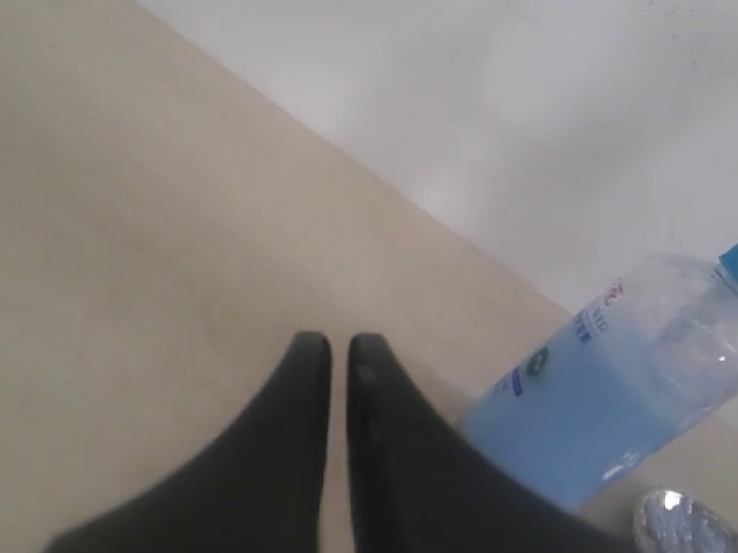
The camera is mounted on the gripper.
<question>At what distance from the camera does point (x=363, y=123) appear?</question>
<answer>Approx. 66.3 centimeters</answer>
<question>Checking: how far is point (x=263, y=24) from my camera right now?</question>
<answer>Approx. 62.1 centimeters</answer>
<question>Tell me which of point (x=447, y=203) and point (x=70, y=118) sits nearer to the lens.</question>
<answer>Point (x=70, y=118)</answer>
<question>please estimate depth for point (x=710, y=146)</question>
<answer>Approx. 62.7 centimeters</answer>
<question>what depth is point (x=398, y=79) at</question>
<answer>Approx. 63.1 centimeters</answer>
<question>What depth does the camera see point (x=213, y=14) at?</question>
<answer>Approx. 62.5 centimeters</answer>
